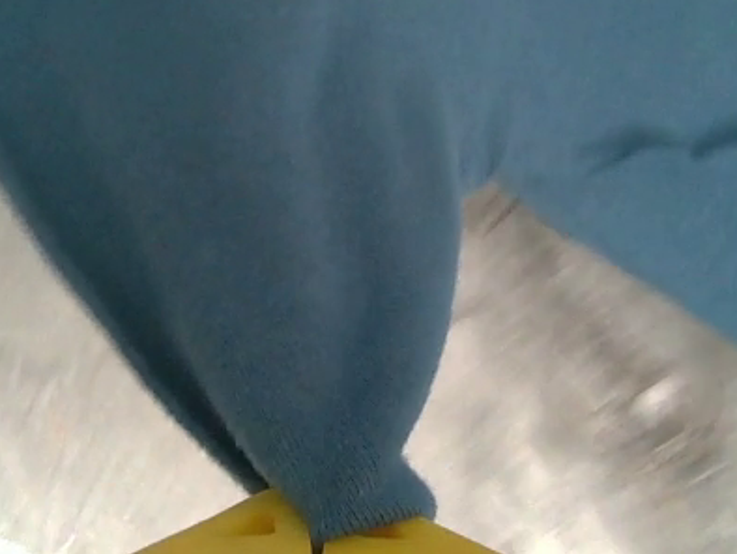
Give me the range from the camera to the point at (580, 437). Measure in mm. Answer in a sentence. -> In this image, the depth of the point at (580, 437) is roughly 337 mm.
What distance is the point at (700, 496) from the camera at? Measure in mm. Answer in a sentence. -> From the lens, the point at (700, 496) is about 389 mm away.
The point at (724, 298) farther than the point at (57, 283) by? Measure in mm. Answer in a sentence. -> Relative to the point at (57, 283), the point at (724, 298) is further back by 107 mm.
What's the z-distance of the point at (573, 437) from the camera? Measure in mm. Answer in a sentence. -> In camera coordinates, the point at (573, 437) has a depth of 335 mm.
Give me the depth of the point at (173, 422). Measure in mm. Answer in a sentence. -> The z-distance from the camera to the point at (173, 422) is 240 mm.
Give me the range from the camera to the point at (683, 515). Measure in mm. Answer in a sentence. -> The point at (683, 515) has a depth from the camera of 384 mm.
how far the point at (173, 422) from the point at (573, 437)
Measure in mm. Answer in a sentence. -> The segment joining the point at (173, 422) and the point at (573, 437) has a length of 183 mm.
